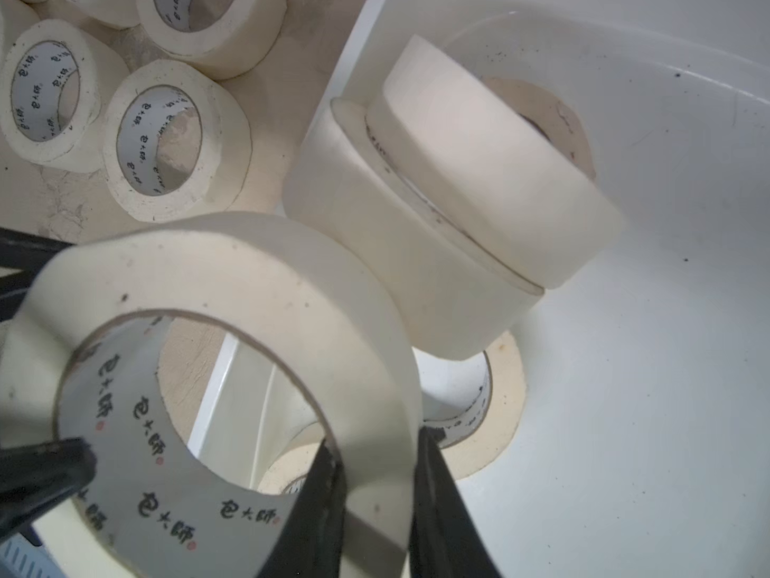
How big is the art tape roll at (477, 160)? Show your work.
Physical size: about 10.0 cm
Opposite edges: (385, 81), (590, 259)
Size in pixels = sqrt((590 - 385)^2 + (259 - 81)^2) = 271 px
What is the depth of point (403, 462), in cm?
7.8
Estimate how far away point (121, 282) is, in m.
0.077
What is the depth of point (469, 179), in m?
0.119
